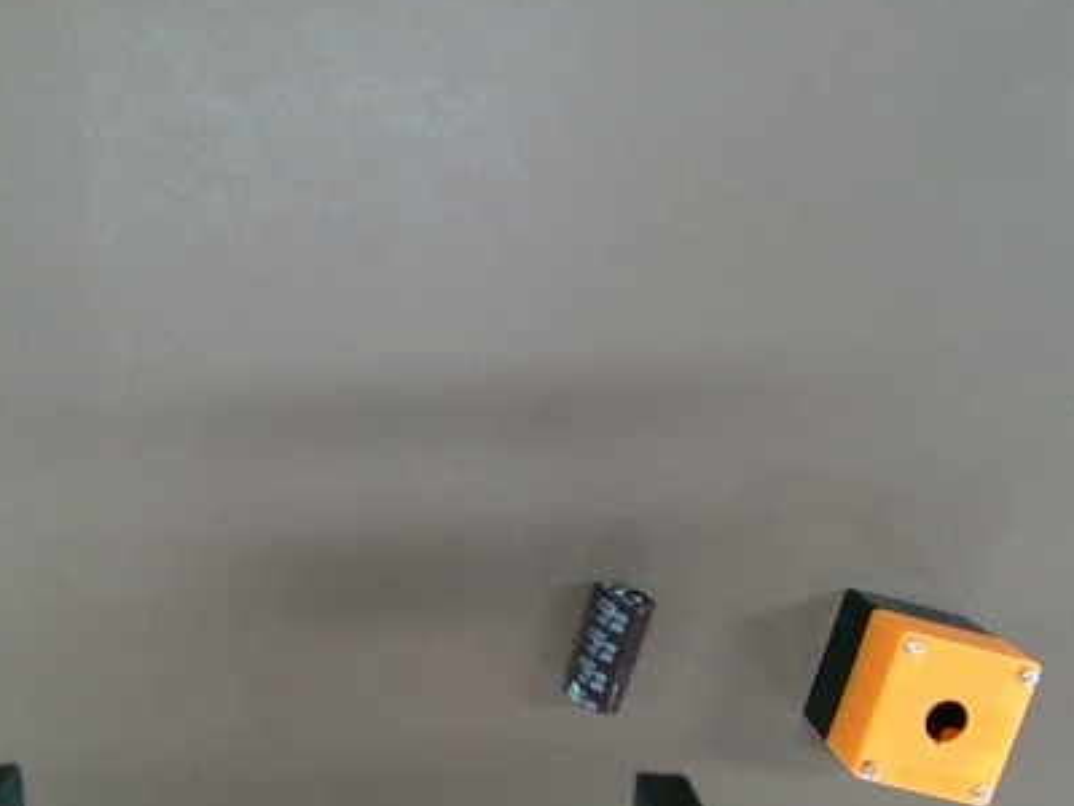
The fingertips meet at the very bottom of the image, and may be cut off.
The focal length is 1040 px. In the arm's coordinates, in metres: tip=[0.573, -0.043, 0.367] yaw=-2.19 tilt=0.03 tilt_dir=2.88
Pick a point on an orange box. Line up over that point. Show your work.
Orange box: at (924, 702)
Spot straight below the gripper: (370, 433)
Error right in the picture ~ 0.266 m
Error up in the picture ~ -0.126 m
Picture right, in the arm's axes = (cos(yaw), sin(yaw)) = (cos(-2.19), sin(-2.19)) = (-0.580, -0.814)
Picture up, in the arm's axes = (-sin(yaw), cos(yaw)) = (0.814, -0.580)
Move = error right * picture right + error up * picture up = 0.266 * (-0.580, -0.814) + (-0.126) * (0.814, -0.580) = (-0.257, -0.143) m
New position = tip + move = (0.573, -0.043) + (-0.257, -0.143) = (0.316, -0.186) m
Distance to move = sqrt((-0.257)**2 + (-0.143)**2) = 0.294 m
Lined up before moving (within 0.02 m)? 0.294 >= 0.02, so no
